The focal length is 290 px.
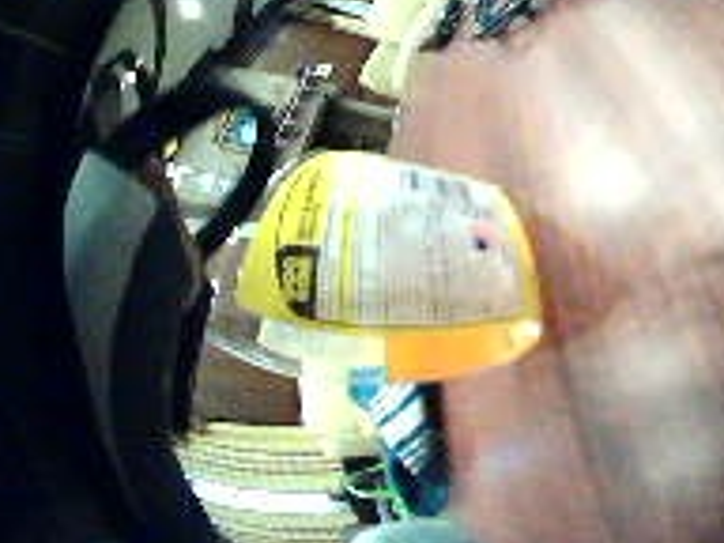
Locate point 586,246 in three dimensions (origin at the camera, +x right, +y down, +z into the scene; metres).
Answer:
(0.075, -0.007, 0.077)

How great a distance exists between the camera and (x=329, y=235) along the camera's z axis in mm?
85

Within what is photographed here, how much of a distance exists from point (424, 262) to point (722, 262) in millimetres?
79

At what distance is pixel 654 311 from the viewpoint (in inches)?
1.88

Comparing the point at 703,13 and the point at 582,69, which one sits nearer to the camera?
the point at 703,13

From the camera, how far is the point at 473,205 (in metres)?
0.094

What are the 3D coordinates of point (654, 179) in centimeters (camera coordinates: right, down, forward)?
(7.5, -2.4, 4.5)

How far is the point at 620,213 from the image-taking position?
0.196 feet

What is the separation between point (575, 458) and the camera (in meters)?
0.076

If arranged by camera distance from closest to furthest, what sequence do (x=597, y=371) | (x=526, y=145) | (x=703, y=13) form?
(x=703, y=13)
(x=597, y=371)
(x=526, y=145)

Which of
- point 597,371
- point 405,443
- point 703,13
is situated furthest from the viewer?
point 405,443

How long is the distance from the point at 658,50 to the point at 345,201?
0.361 feet

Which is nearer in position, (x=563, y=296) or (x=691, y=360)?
(x=691, y=360)

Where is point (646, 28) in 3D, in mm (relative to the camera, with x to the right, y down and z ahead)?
(78, -80, 37)

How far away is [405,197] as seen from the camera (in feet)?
0.301

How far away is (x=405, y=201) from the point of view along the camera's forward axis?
3.59 inches

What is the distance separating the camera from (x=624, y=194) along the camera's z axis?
57 mm

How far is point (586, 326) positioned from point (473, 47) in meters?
0.297

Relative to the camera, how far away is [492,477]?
141 mm

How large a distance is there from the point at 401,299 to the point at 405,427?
181 mm

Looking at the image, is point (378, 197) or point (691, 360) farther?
point (378, 197)

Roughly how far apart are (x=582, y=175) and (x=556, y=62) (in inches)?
2.73

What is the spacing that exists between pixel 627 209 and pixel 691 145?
29 millimetres
